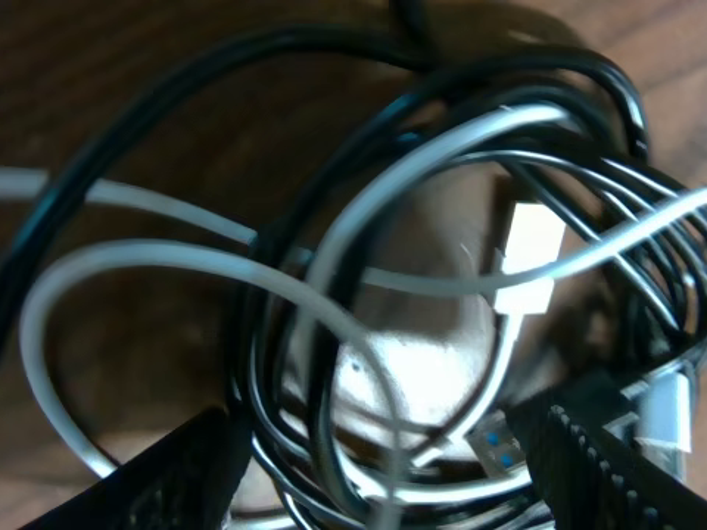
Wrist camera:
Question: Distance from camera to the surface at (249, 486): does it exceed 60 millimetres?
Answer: yes

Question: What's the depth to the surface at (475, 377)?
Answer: 117 millimetres

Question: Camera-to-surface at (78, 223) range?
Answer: 86 millimetres

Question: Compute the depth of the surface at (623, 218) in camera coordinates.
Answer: 98 millimetres

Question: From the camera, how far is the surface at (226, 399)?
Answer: 99 millimetres

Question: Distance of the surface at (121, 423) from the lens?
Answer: 100 millimetres

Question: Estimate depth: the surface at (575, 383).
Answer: 111 millimetres

